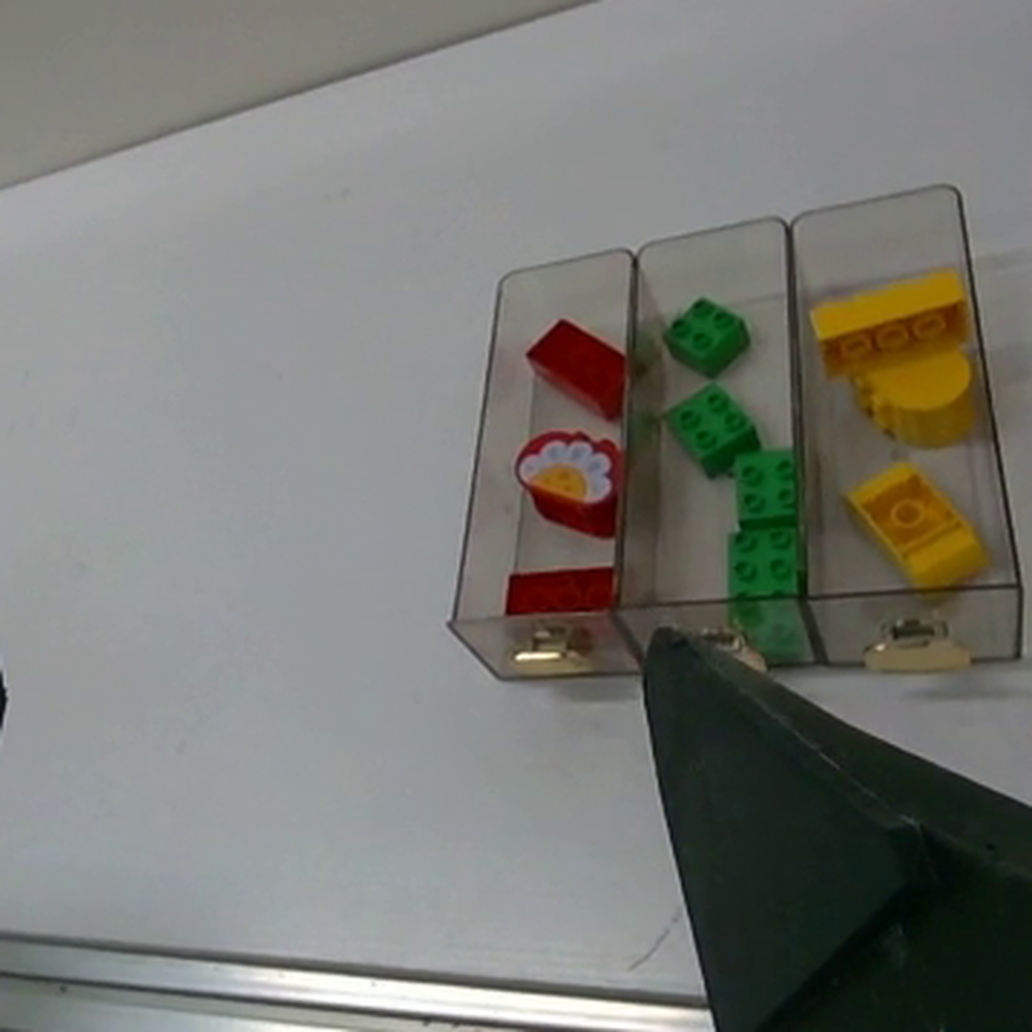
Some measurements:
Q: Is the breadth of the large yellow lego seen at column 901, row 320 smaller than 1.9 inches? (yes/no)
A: Yes.
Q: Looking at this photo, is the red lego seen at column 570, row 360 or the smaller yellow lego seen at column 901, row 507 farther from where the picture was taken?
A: The red lego.
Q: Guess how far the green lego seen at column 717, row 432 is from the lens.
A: 22.5 inches.
